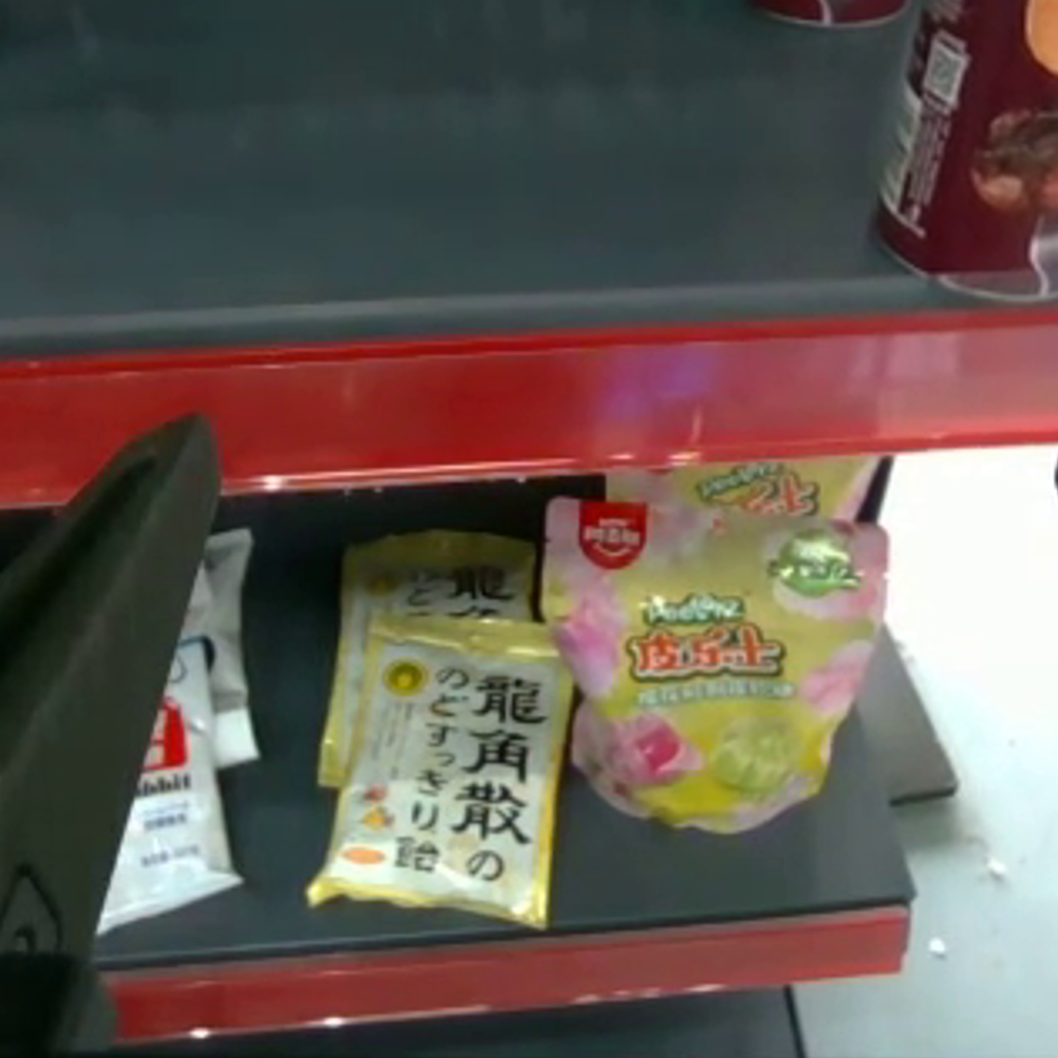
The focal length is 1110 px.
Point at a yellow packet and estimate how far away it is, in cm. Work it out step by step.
Position in the image: (450, 768)
Edge pixels: (427, 905), (461, 622)
Size in pixels = √((461 - 427)² + (905 - 622)²) = 285 px
Real size ≈ 18.2 cm
Distance from the camera = focal length · real size / size in pixels = 1110 · 18.2 / 285 = 70.9 cm
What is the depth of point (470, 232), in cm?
33.5
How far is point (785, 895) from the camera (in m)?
0.643
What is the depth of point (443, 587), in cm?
75.9
